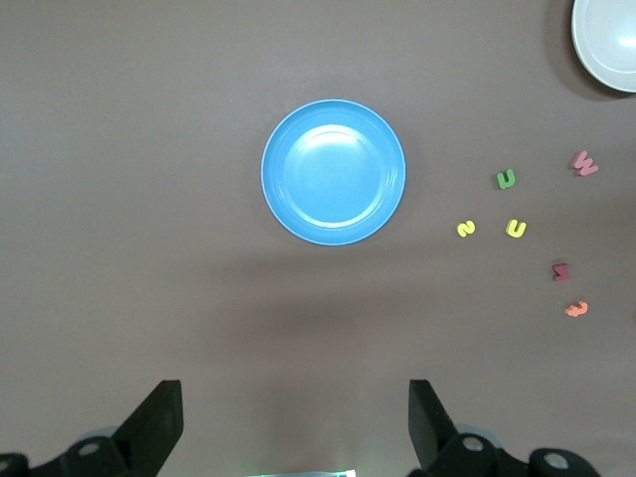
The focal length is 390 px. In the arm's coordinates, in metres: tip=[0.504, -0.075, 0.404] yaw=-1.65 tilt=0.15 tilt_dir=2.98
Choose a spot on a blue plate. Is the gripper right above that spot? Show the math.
Blue plate: pixel (334, 168)
Spot straight below the gripper: (317, 220)
Gap right in the picture ≈ 0.025 m
Gap up in the picture ≈ 0.073 m
Picture right, in the arm's axes = (cos(yaw), sin(yaw)) = (cos(-1.65), sin(-1.65)) = (-0.079, -0.997)
Picture up, in the arm's axes = (-sin(yaw), cos(yaw)) = (0.997, -0.079)
Move = gap right × picture right + gap up × picture up = 0.025 × (-0.079, -0.997) + 0.073 × (0.997, -0.079) = (0.071, -0.031) m
Target = tip + move = (0.504, -0.075) + (0.071, -0.031) = (0.575, -0.106) m
Distance to move = √(0.071² + (-0.031)²) = 0.077 m
Lined up (within 0.02 m)? 0.077 ≥ 0.02, so no
